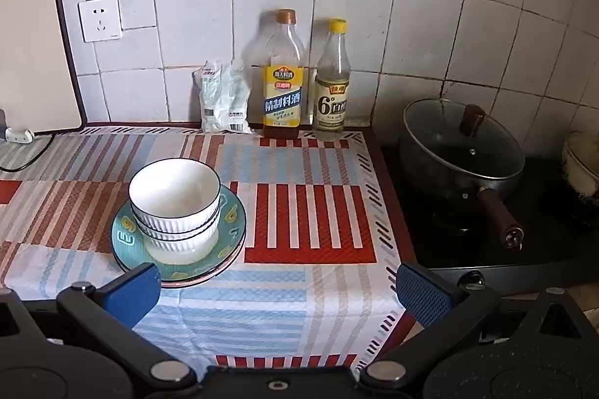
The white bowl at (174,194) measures 118 mm across.
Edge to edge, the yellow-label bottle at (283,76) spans 71 mm.
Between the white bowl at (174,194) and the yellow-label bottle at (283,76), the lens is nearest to the white bowl.
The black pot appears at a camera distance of 577 mm.
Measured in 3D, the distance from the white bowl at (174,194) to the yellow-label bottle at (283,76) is 305 mm.
